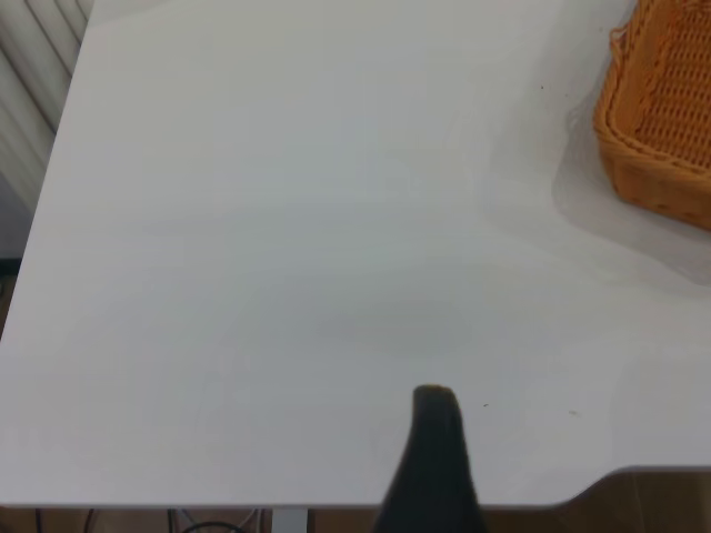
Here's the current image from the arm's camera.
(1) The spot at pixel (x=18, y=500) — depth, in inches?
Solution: about 18.1 inches
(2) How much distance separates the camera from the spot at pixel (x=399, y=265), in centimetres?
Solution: about 52.8 centimetres
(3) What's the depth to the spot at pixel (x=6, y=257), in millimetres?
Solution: about 712 millimetres
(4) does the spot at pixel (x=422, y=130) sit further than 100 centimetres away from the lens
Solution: no
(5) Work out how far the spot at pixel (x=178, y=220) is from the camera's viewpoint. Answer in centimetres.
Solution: about 55.5 centimetres
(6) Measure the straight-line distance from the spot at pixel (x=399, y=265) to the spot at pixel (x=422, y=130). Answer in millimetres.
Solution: about 133 millimetres
